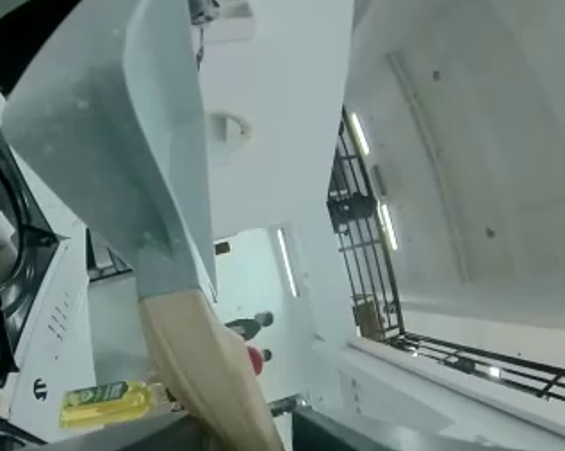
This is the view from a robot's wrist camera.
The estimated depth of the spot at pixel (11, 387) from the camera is 0.13m.
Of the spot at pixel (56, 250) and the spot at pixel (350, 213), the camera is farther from the spot at pixel (350, 213).
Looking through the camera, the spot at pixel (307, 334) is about 4.76m away.
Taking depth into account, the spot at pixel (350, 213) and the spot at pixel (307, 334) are 2.33m apart.
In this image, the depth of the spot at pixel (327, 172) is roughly 2.52m.
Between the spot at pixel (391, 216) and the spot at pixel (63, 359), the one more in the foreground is the spot at pixel (63, 359).
